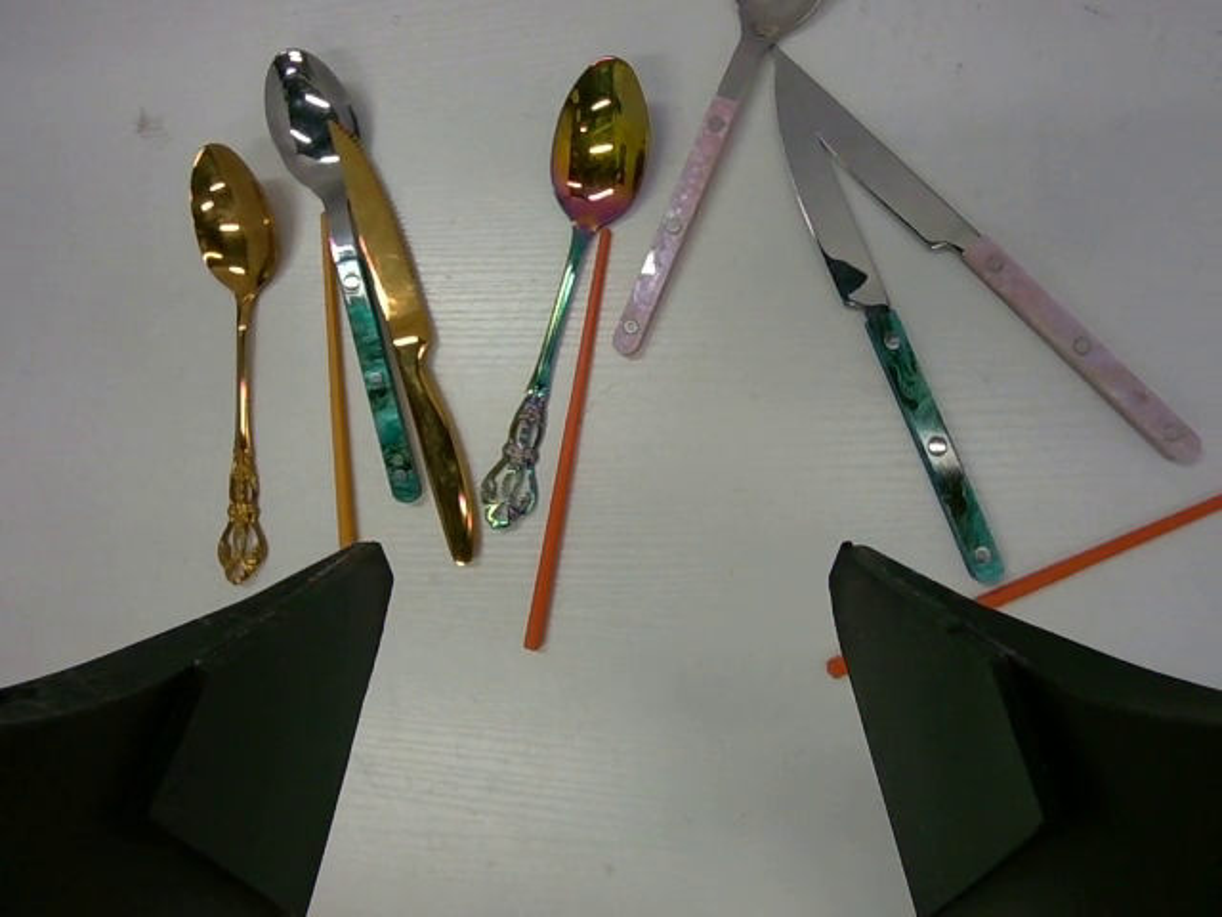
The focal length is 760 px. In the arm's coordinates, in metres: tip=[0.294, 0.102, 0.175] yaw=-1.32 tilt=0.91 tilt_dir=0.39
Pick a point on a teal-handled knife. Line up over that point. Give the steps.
Teal-handled knife: pixel (816, 186)
Where the gripper would land: (684, 520)
Offset right in the picture: about 0.059 m
Offset up in the picture: about 0.140 m
Picture right, in the arm's axes = (cos(yaw), sin(yaw)) = (cos(-1.32), sin(-1.32)) = (0.248, -0.969)
Picture up, in the arm's axes = (-sin(yaw), cos(yaw)) = (0.969, 0.248)
Move = offset right * picture right + offset up * picture up = 0.059 * (0.248, -0.969) + 0.140 * (0.969, 0.248) = (0.150, -0.022) m
New position = tip + move = (0.294, 0.102) + (0.150, -0.022) = (0.444, 0.080) m
Length of the move = sqrt(0.150^2 + (-0.022)^2) = 0.152 m
Lined up already (within 0.02 m)? 0.152 >= 0.02, so no
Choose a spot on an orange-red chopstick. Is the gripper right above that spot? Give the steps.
Orange-red chopstick: pixel (548, 558)
Where the gripper would land: (684, 520)
Offset right in the picture: about -0.059 m
Offset up in the picture: about -0.017 m
Picture right, in the arm's axes = (cos(yaw), sin(yaw)) = (cos(-1.32), sin(-1.32)) = (0.248, -0.969)
Picture up, in the arm's axes = (-sin(yaw), cos(yaw)) = (0.969, 0.248)
Move = offset right * picture right + offset up * picture up = -0.059 * (0.248, -0.969) + (-0.017) * (0.969, 0.248) = (-0.031, 0.053) m
New position = tip + move = (0.294, 0.102) + (-0.031, 0.053) = (0.263, 0.155) m
Length of the move = sqrt((-0.031)^2 + 0.053^2) = 0.061 m
Lined up (within 0.02 m)? 0.061 >= 0.02, so no
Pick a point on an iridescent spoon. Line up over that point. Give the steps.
Iridescent spoon: pixel (600, 148)
Where the gripper would land: (684, 520)
Offset right in the picture: about -0.029 m
Offset up in the picture: about 0.153 m
Picture right, in the arm's axes = (cos(yaw), sin(yaw)) = (cos(-1.32), sin(-1.32)) = (0.248, -0.969)
Picture up, in the arm's axes = (-sin(yaw), cos(yaw)) = (0.969, 0.248)
Move = offset right * picture right + offset up * picture up = -0.029 * (0.248, -0.969) + 0.153 * (0.969, 0.248) = (0.141, 0.066) m
New position = tip + move = (0.294, 0.102) + (0.141, 0.066) = (0.435, 0.168) m
Length of the move = sqrt(0.141^2 + 0.066^2) = 0.156 m
Lined up already (within 0.02 m)? 0.156 >= 0.02, so no
